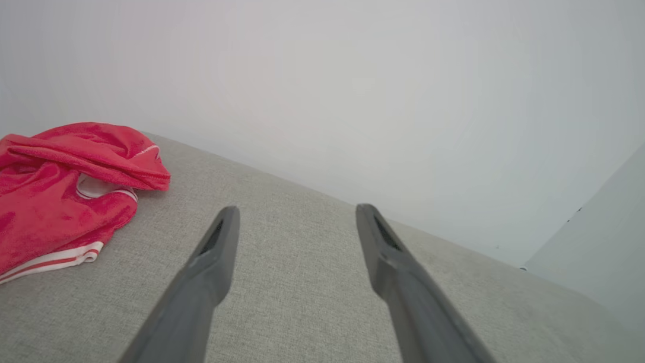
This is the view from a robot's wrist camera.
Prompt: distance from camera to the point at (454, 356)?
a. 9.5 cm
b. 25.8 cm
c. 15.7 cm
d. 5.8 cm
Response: d

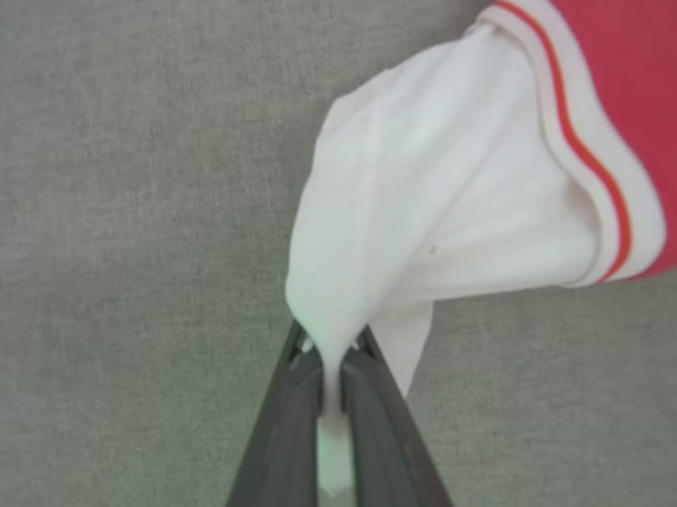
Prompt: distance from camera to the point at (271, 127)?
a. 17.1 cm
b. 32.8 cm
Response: a

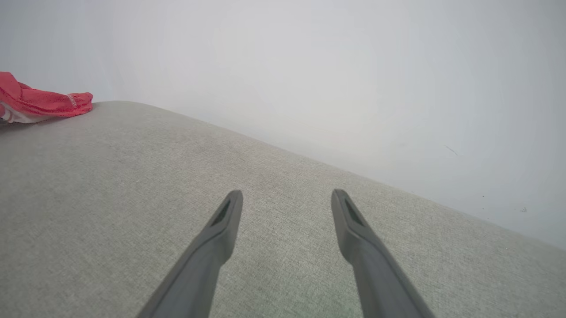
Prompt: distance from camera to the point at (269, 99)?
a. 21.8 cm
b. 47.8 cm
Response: b

